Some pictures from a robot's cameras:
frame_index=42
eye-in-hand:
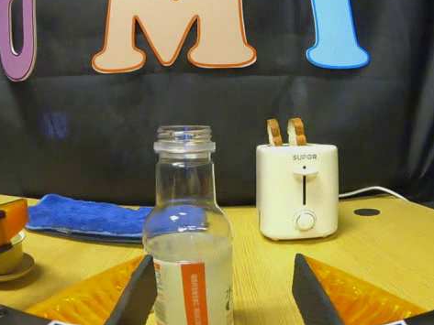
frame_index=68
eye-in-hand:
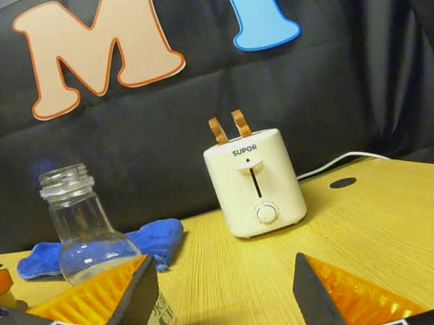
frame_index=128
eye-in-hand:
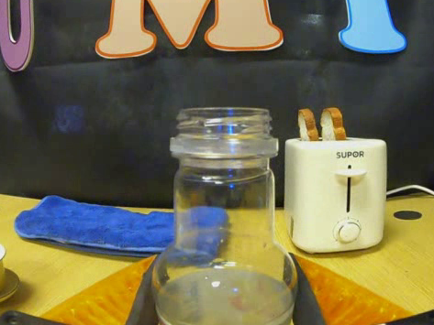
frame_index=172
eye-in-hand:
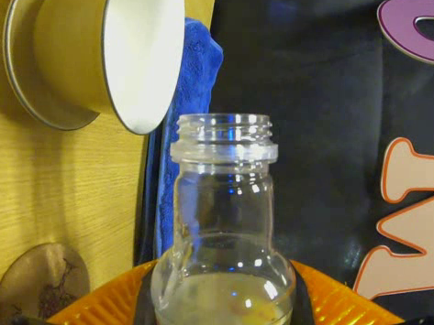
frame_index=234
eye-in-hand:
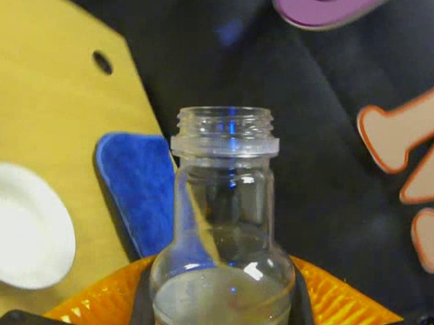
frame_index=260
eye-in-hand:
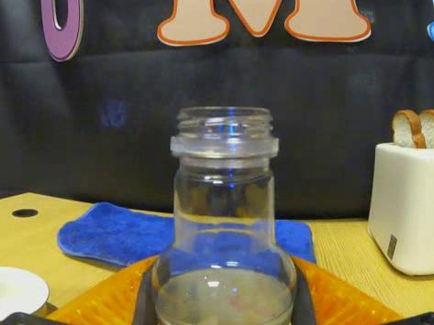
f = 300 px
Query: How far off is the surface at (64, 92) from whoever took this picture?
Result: 21.8 inches
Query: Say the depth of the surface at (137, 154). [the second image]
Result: 24.5 inches
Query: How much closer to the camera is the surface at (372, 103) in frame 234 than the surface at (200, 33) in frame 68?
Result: 6.5 inches
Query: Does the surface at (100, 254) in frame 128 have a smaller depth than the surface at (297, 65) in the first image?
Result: yes
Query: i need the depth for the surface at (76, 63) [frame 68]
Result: 22.6 inches
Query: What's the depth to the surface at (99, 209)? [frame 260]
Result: 18.1 inches
